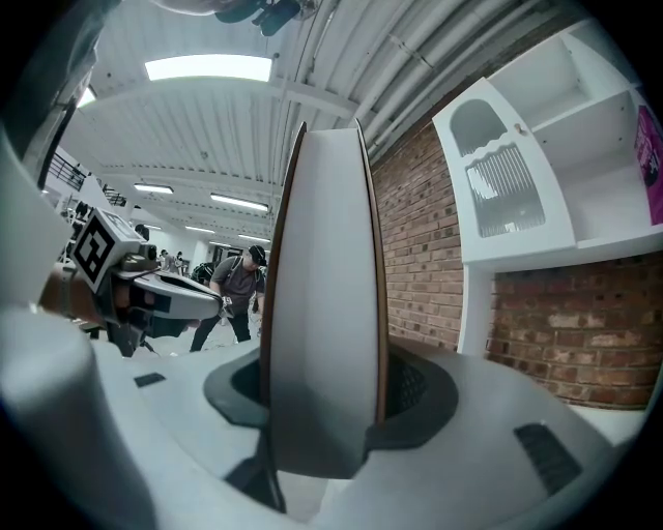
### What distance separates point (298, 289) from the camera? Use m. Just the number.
0.073

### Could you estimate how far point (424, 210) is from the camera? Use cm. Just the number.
87.2

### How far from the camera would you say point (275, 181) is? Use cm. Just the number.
270.5

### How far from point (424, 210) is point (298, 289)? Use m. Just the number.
1.059

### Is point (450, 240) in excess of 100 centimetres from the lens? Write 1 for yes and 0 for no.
0

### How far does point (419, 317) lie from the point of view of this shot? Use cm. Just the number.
80.0

